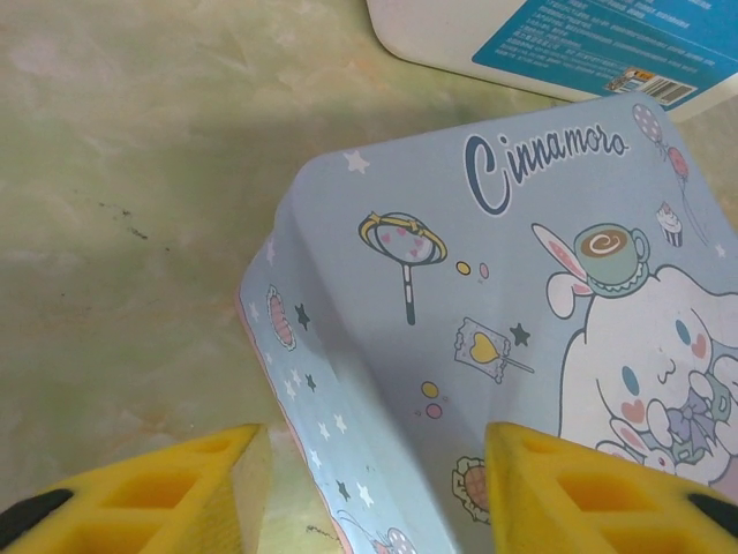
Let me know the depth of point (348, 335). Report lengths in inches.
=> 3.6 inches
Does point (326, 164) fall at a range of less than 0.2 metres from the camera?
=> yes
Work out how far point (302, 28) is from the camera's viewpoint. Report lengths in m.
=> 0.211 metres
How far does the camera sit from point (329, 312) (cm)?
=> 9.5 centimetres
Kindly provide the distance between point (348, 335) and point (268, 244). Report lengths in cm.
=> 3.8 centimetres
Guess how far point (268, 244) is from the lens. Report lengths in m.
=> 0.117 metres
